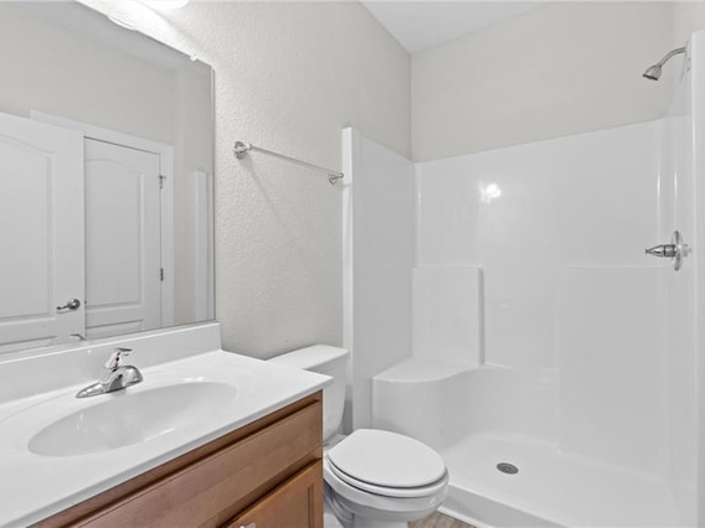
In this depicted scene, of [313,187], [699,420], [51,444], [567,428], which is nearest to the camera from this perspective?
[51,444]

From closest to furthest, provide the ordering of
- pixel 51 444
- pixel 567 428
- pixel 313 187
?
1. pixel 51 444
2. pixel 313 187
3. pixel 567 428

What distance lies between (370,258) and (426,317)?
0.67 meters

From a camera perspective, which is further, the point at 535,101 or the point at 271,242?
the point at 535,101

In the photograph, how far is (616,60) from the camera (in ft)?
6.48

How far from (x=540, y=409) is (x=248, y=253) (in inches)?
70.8

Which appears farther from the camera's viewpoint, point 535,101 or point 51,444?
point 535,101

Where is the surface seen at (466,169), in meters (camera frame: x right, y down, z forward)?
(0.70, -0.59, 2.34)

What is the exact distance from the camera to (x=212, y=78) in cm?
124

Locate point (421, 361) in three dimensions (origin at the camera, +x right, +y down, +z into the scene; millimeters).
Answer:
(423, 601, 2332)

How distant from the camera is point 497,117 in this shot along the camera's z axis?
231 cm

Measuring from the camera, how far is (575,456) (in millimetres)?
1953

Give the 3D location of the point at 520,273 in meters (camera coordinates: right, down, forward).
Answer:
(0.96, 0.05, 2.17)

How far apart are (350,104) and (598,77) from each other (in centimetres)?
133

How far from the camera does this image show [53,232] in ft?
2.88

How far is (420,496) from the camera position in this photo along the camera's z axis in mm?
1168

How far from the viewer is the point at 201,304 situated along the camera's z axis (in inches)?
47.1

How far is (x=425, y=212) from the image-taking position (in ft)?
8.17

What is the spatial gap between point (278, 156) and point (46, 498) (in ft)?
4.08

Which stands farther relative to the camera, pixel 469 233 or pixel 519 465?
pixel 469 233

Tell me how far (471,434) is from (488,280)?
898 millimetres

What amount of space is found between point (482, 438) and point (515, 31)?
2386 mm

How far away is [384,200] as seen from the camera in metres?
2.17
